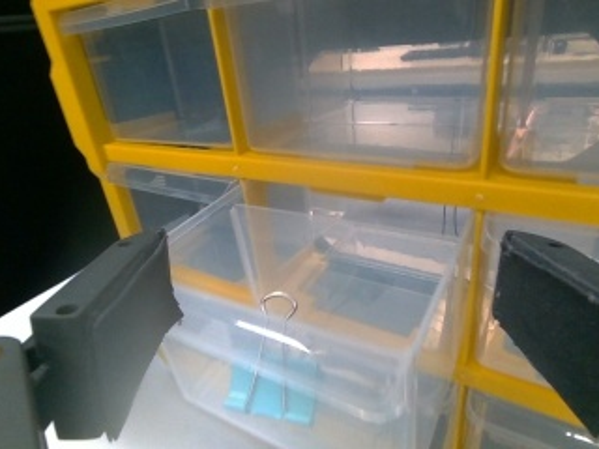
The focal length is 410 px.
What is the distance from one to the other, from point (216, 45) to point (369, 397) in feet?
0.536

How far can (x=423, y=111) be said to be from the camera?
0.160m

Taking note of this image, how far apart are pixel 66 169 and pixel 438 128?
1333mm

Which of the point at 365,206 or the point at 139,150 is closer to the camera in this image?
the point at 365,206

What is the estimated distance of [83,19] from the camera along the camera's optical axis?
22.6 centimetres

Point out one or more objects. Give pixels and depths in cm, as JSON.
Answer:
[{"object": "blue binder clip", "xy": [268, 393], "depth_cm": 17.5}]

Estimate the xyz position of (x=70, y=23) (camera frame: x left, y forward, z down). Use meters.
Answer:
(0.133, 0.233, -0.117)

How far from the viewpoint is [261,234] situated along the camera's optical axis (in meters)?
0.216

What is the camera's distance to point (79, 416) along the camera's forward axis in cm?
6.8

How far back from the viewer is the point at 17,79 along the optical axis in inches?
43.60

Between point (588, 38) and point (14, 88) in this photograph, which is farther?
point (14, 88)

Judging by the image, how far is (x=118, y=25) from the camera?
21.5cm

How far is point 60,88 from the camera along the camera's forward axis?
0.267 metres

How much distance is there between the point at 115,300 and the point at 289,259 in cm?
14.8

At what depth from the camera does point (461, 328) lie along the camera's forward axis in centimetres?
18.6

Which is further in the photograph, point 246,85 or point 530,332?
point 246,85

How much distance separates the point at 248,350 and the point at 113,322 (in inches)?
2.36

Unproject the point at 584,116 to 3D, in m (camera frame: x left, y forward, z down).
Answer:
(-0.094, 0.133, -0.035)
